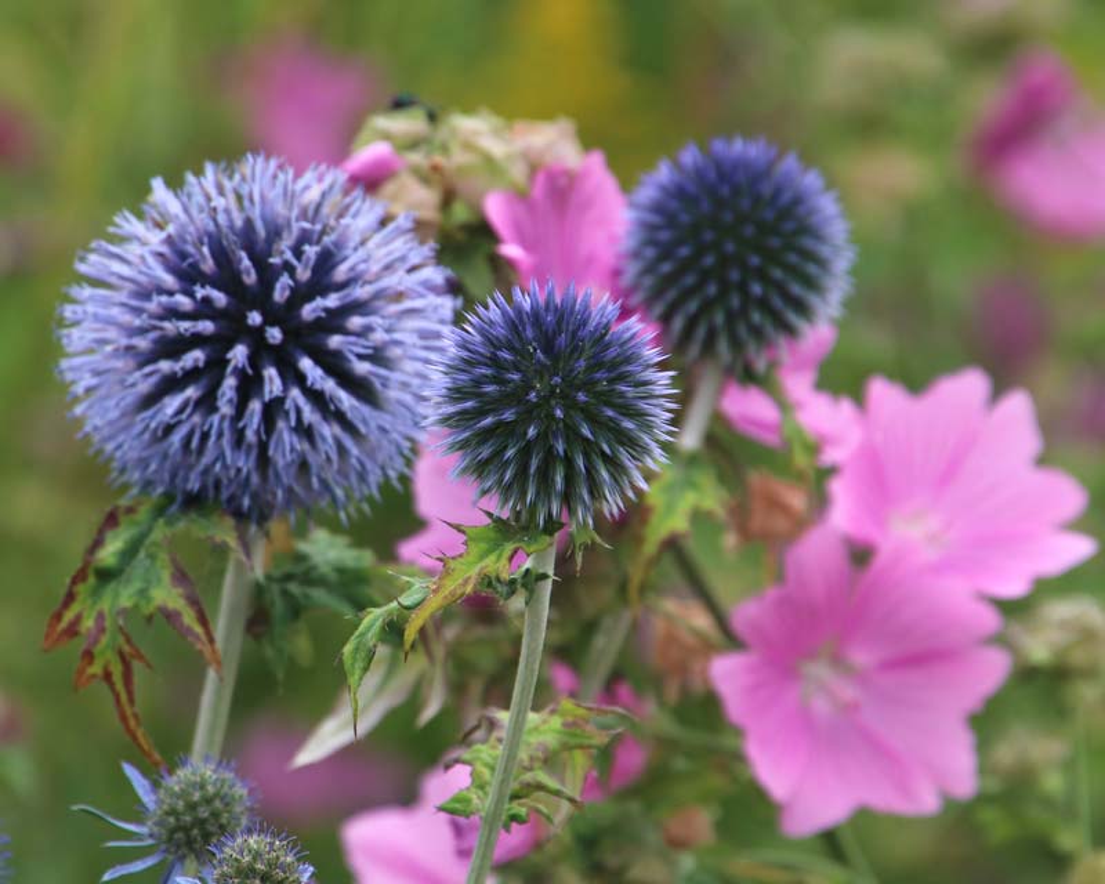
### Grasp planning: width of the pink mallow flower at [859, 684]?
Close to 3.8 centimeters.

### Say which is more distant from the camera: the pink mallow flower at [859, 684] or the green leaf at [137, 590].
The pink mallow flower is further.

